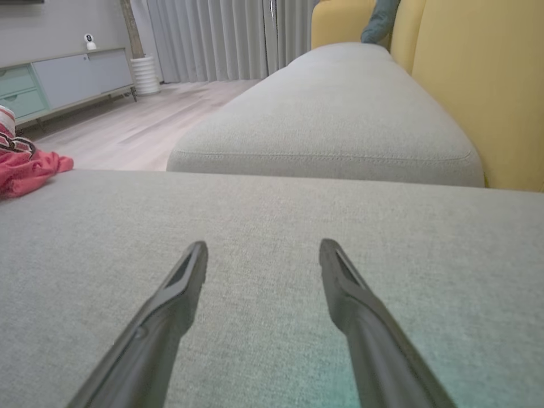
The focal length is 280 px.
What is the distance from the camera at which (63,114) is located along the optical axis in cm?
257.0

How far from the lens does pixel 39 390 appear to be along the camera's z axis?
111mm

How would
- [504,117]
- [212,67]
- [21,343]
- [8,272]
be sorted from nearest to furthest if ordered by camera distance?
1. [21,343]
2. [8,272]
3. [504,117]
4. [212,67]

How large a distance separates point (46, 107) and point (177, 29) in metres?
2.15

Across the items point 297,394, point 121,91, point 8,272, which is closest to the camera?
point 297,394

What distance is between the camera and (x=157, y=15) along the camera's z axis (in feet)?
11.54

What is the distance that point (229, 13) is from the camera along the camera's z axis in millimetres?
3345

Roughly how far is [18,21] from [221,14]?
6.672 ft

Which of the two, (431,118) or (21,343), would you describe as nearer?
(21,343)

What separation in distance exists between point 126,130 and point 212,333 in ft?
7.23

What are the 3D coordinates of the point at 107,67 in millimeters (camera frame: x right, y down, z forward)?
(-1492, -1241, 2532)

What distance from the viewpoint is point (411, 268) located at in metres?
0.16

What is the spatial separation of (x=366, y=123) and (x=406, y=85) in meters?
0.38

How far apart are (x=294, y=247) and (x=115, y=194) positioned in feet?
0.69

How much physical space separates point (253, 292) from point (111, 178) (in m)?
0.27

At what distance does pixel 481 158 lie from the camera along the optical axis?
0.48 m

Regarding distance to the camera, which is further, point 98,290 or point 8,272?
point 8,272

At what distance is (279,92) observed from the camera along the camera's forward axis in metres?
0.73

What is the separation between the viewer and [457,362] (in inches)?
4.45

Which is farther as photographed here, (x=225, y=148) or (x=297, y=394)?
(x=225, y=148)

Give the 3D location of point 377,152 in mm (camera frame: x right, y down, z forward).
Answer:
(163, -79, 447)

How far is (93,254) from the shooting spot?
7.59 inches

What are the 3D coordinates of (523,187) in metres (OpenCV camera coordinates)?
(0.347, -0.022, 0.393)
